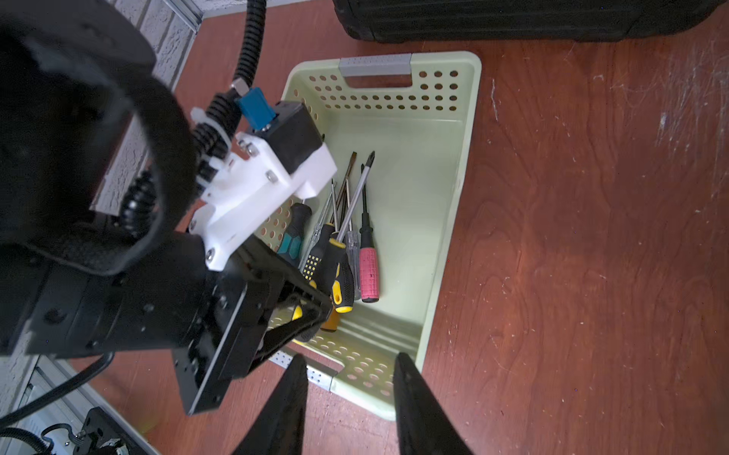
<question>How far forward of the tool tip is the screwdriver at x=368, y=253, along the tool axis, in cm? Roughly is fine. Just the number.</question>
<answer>18</answer>
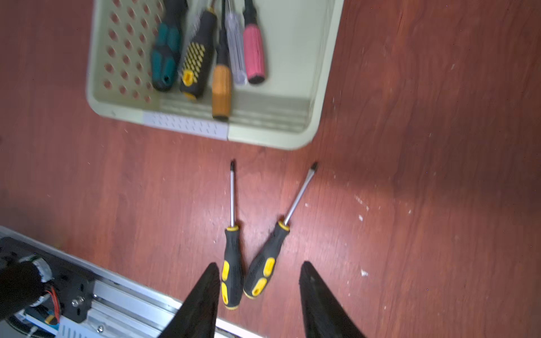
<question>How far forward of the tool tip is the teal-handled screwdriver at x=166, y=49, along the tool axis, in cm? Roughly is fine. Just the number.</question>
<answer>19</answer>
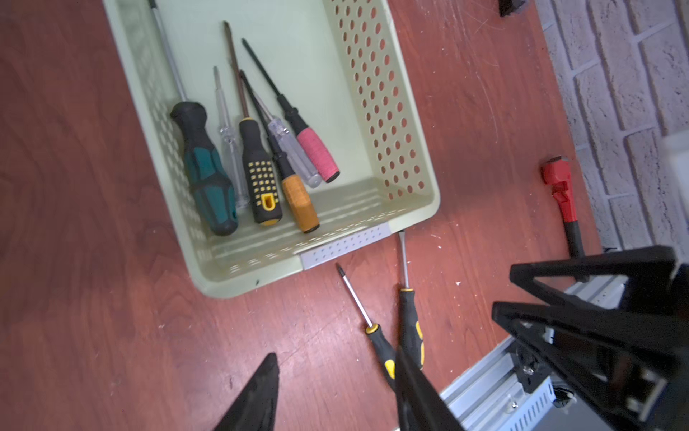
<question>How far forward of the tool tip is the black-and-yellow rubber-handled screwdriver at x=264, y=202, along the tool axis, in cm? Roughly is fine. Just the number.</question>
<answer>14</answer>
